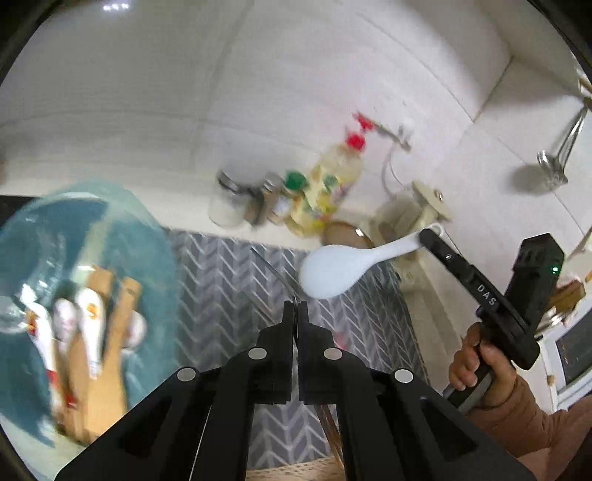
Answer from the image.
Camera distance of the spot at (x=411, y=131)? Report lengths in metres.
~0.411 m

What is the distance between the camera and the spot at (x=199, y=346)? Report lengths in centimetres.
~25.2 cm

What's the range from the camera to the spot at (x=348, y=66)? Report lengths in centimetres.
~29.2 cm

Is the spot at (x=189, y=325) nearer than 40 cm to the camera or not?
yes

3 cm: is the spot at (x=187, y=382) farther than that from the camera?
yes

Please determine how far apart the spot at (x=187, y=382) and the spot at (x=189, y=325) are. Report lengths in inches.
~9.2 in

